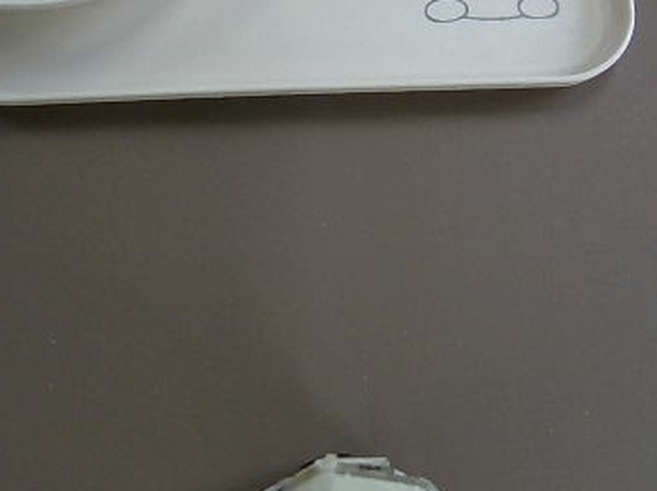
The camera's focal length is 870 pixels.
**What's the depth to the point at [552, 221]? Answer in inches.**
14.5 in

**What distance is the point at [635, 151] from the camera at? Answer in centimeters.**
37.4 cm

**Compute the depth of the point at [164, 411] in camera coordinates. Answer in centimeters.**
35.1 cm

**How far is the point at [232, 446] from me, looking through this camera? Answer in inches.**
13.7 in

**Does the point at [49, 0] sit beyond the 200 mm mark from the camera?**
yes

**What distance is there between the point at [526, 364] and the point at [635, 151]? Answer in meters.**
0.104 m

